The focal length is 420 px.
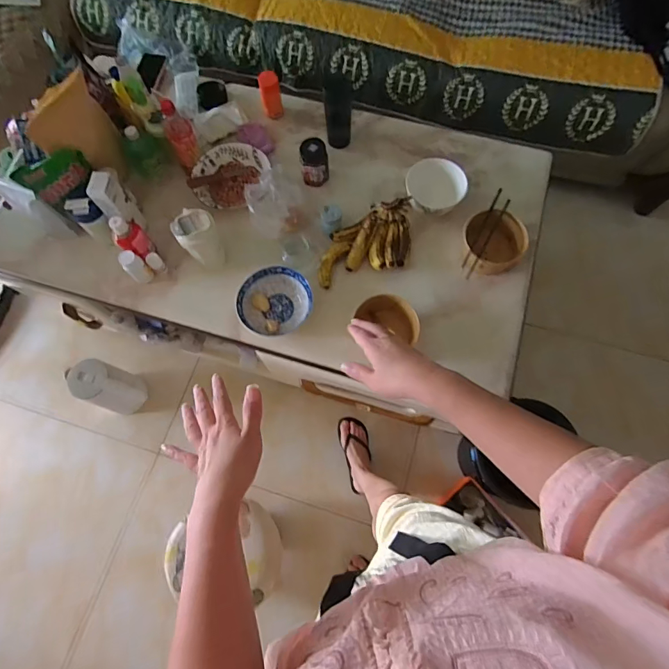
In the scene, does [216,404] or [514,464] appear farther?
[216,404]

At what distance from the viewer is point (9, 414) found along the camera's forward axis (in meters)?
1.344

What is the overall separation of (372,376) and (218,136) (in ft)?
2.861

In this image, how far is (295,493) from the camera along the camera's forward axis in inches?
50.71

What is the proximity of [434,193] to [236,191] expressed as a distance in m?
0.472

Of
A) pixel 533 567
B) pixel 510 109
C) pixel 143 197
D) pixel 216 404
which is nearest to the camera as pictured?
pixel 533 567

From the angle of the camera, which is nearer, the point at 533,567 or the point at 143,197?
the point at 533,567

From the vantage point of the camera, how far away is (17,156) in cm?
99.5

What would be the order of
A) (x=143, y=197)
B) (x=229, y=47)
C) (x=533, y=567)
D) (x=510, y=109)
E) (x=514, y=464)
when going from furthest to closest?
(x=229, y=47) → (x=510, y=109) → (x=143, y=197) → (x=514, y=464) → (x=533, y=567)

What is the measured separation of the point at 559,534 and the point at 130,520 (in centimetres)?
126.3

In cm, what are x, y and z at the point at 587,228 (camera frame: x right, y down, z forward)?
(80.0, -33.5, 131.7)

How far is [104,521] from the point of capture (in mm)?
1243

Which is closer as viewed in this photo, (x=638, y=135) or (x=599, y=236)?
(x=638, y=135)

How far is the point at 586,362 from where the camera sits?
137.9 centimetres

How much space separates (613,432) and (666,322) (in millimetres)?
376

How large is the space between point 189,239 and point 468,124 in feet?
2.957

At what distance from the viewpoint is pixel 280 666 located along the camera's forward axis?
1.151 feet

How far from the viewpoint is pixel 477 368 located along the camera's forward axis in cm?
89.3

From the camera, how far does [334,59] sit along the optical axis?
1.252 m

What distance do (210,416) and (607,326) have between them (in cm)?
135.3

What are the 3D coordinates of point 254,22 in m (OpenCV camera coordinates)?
(-0.245, -0.951, 1.270)

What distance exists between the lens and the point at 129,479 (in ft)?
4.210

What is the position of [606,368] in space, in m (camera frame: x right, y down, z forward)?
(0.882, 0.111, 1.354)
